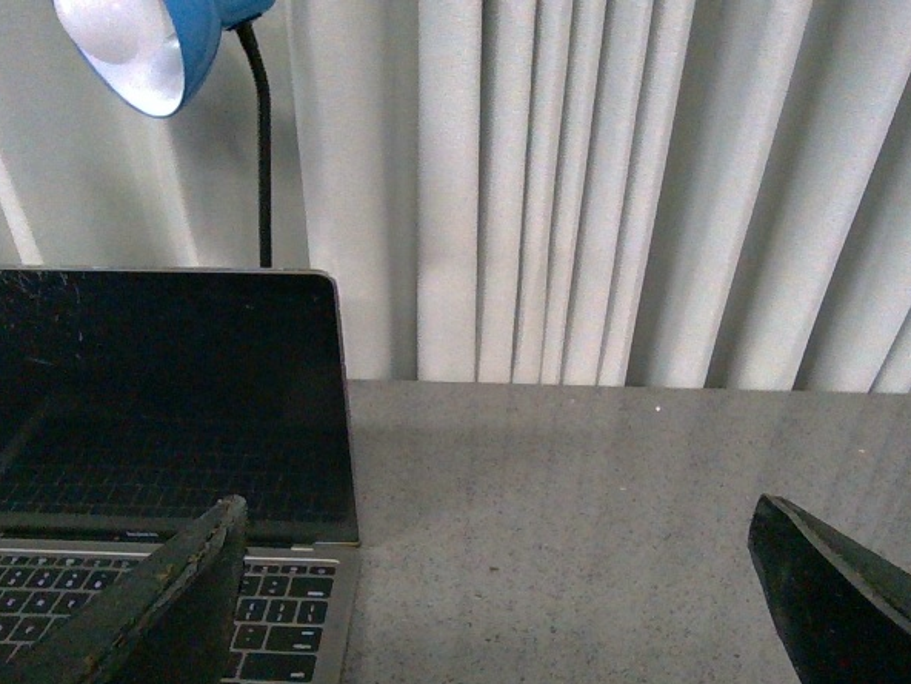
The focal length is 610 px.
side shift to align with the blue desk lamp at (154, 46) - left 17 centimetres
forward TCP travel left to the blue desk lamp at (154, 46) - 33 centimetres
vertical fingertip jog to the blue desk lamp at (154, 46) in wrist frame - up 6 centimetres
